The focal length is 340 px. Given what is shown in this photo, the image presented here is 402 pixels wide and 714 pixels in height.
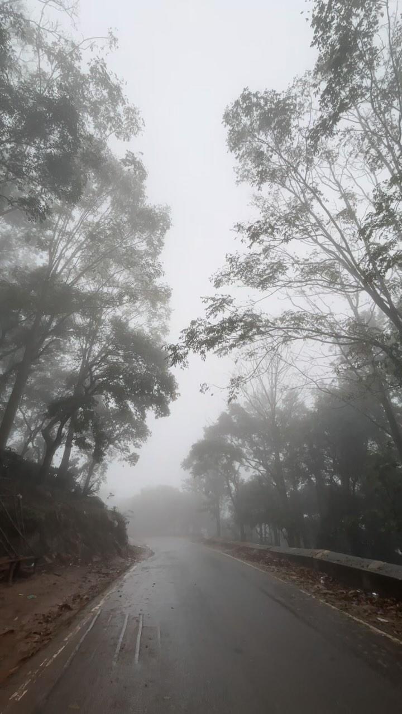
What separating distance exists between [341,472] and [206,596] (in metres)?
18.1

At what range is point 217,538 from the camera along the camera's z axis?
39.8 meters

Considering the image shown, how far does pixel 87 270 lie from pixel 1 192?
5594 millimetres

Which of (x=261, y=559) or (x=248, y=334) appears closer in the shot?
(x=248, y=334)

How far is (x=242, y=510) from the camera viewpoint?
1399 inches

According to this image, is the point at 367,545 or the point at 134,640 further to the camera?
the point at 367,545

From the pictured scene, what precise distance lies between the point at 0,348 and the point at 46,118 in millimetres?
13349

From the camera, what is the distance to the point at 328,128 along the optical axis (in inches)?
344

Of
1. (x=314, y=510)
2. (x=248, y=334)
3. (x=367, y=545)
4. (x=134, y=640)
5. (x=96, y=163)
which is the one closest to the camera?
(x=134, y=640)

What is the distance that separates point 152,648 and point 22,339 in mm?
16773

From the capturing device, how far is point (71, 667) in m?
4.41

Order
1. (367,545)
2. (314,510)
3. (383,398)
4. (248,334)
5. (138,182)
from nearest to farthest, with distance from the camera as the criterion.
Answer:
(248,334), (383,398), (138,182), (367,545), (314,510)

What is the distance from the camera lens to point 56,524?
14352 millimetres

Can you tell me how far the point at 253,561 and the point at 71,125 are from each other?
18912 millimetres

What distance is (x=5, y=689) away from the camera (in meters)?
4.07

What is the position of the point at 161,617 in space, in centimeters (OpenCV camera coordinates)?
(-77, 505, 661)

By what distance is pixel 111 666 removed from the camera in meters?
4.41

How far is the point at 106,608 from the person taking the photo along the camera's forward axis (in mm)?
7406

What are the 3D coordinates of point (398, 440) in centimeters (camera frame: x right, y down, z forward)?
(764, 323, 1320)

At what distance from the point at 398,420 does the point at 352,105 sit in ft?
63.2

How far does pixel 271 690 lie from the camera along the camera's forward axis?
12.5 ft

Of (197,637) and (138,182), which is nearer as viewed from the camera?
(197,637)

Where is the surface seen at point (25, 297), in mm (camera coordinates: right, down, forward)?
(-7519, -2578, 14641)
